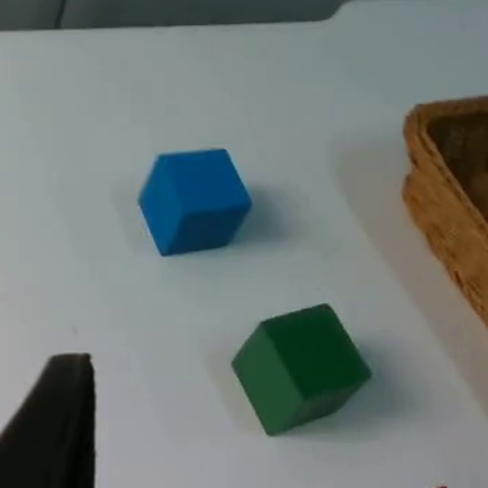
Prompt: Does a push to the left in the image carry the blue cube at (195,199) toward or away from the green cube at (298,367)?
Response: Away from

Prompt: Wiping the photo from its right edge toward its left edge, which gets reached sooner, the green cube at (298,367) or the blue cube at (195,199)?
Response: The green cube

